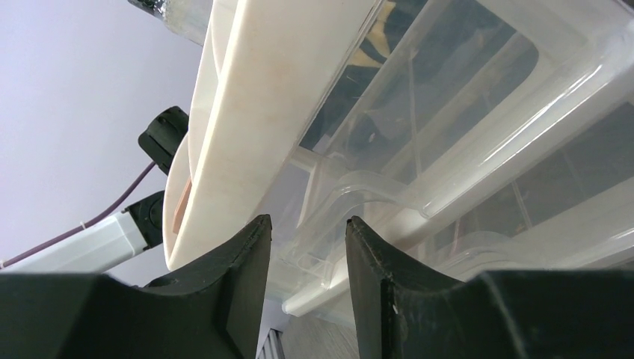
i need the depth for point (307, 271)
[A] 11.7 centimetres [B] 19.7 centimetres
B
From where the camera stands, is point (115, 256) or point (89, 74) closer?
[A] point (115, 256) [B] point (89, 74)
A
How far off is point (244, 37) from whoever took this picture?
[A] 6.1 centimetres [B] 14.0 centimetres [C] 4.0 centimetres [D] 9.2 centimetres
D
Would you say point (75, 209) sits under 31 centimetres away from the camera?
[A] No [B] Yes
A
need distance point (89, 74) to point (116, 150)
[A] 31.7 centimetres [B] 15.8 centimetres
B
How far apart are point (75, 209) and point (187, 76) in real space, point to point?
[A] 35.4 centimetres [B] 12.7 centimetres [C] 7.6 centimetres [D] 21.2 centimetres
A
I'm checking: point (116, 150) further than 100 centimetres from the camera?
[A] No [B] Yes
A
